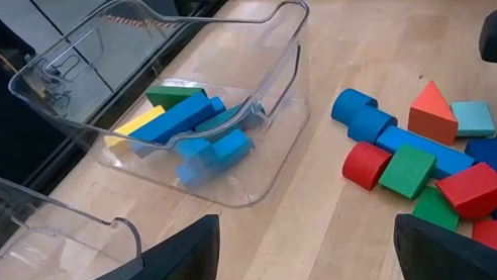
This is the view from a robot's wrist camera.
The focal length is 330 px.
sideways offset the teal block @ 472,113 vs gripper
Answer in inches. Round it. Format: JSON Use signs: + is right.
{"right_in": 6}

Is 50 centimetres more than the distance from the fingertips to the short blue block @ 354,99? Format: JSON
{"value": true}

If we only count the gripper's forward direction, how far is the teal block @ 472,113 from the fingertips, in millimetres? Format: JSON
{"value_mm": 183}

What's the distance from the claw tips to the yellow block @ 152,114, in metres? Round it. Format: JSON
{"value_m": 0.31}

